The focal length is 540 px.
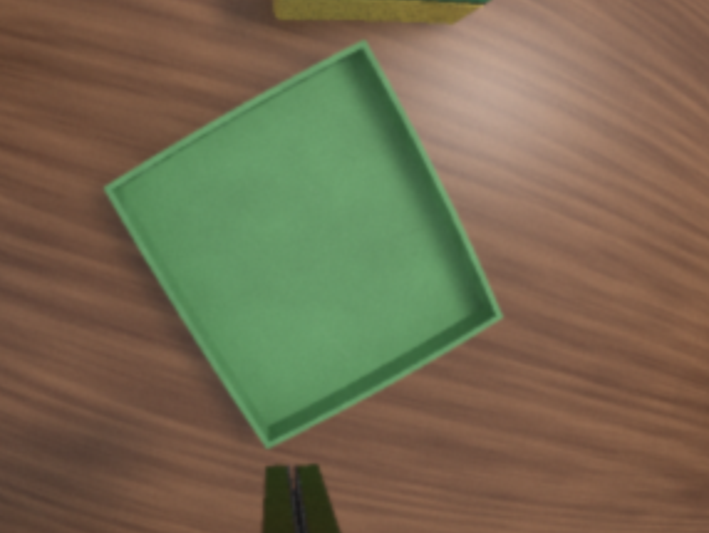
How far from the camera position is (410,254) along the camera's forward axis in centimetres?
21.0

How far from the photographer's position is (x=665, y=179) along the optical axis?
230 millimetres

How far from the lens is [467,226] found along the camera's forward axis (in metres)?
0.215

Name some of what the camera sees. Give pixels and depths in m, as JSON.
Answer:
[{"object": "tray", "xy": [308, 246], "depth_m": 0.202}]

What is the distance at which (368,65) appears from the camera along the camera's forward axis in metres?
0.186

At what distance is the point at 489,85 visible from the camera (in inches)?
8.11

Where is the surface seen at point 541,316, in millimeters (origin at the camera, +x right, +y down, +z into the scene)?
(83, 22, 230)

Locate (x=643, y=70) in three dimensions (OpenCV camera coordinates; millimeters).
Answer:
(137, -88, 218)

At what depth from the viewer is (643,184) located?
0.228 meters

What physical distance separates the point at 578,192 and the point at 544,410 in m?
0.100

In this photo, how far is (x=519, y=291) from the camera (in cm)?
22.5

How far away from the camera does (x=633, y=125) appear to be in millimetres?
222
